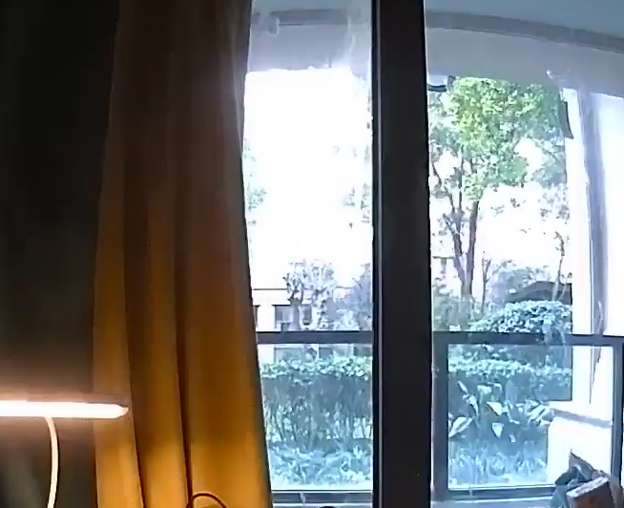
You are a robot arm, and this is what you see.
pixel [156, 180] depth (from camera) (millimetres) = 685
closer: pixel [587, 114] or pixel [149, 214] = pixel [149, 214]
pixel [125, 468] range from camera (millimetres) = 617
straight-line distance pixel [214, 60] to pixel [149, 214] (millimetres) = 223
